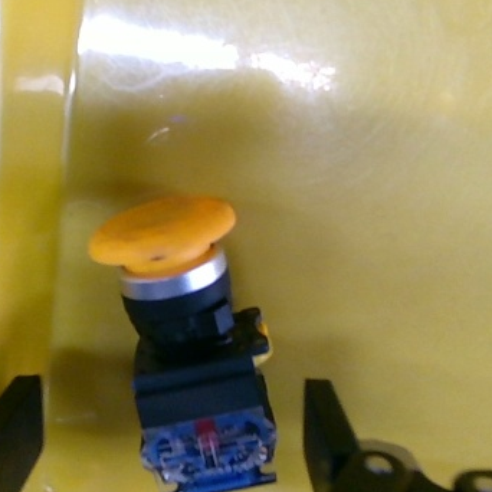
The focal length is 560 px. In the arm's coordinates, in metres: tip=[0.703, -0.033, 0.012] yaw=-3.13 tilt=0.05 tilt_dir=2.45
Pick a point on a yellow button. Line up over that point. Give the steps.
Yellow button: pixel (180, 343)
Going straight down, the gripper lands at: (176, 402)
Offset right in the image ~ 0.002 m
Offset up in the image ~ 0.025 m
Image right, in the arm's axes = (cos(yaw), sin(yaw)) = (cos(-3.13), sin(-3.13)) = (-1.000, -0.012)
Image up, in the arm's axes = (-sin(yaw), cos(yaw)) = (0.012, -1.000)
Move = offset right * image right + offset up * image up = 0.002 * (-1.000, -0.012) + 0.025 * (0.012, -1.000) = (-0.002, -0.025) m
Target = tip + move = (0.703, -0.033) + (-0.002, -0.025) = (0.701, -0.058) m
Length of the move = sqrt((-0.002)**2 + (-0.025)**2) = 0.025 m
Already lined up (within 0.02 m)? 0.025 >= 0.02, so no
